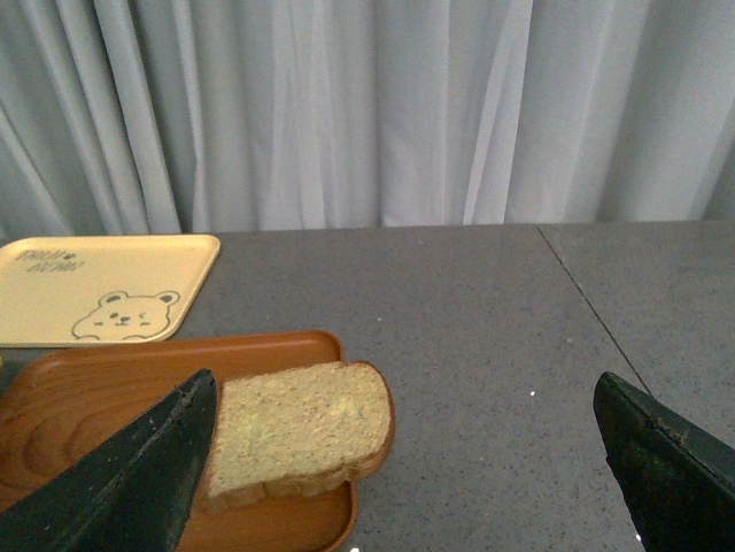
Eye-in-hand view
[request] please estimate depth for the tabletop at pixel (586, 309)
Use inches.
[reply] 20.5 inches.
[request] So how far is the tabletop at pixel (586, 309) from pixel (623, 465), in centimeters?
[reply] 47.5 centimeters.
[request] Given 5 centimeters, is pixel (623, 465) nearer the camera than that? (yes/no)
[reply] No.
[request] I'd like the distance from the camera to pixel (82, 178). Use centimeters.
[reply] 64.5 centimeters.
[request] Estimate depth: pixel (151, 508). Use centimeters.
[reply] 7.4 centimeters.
